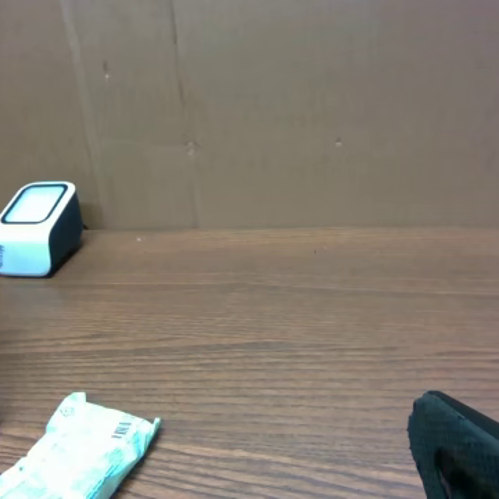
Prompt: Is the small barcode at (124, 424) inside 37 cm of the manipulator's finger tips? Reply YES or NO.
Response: YES.

